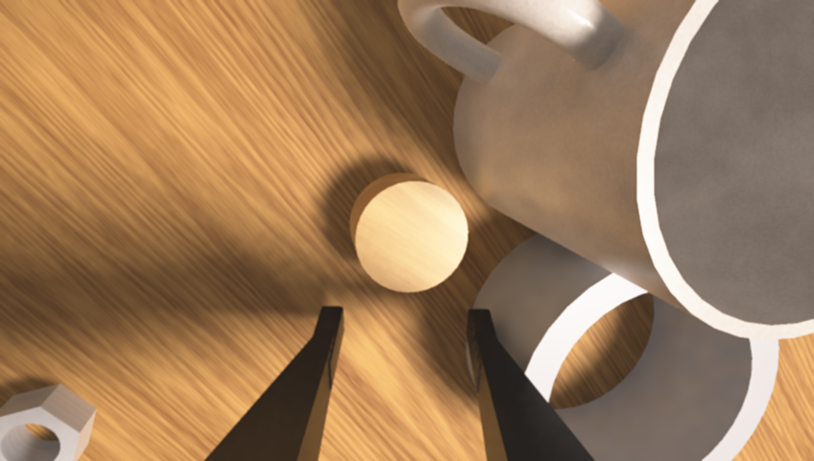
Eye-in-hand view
[request] Is the nut further left than the gripper is? Reply YES or NO.
[reply] YES
[request] Is the mug further left than the gripper is? Reply YES or NO.
[reply] NO
[request] Is the roll of tape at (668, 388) further left than the gripper is? Reply YES or NO.
[reply] NO
[request] Is the surface at (780, 365) further left than the gripper is? Reply YES or NO.
[reply] NO
[request] Is the surface at (367, 297) further left than the gripper is? Reply YES or NO.
[reply] YES
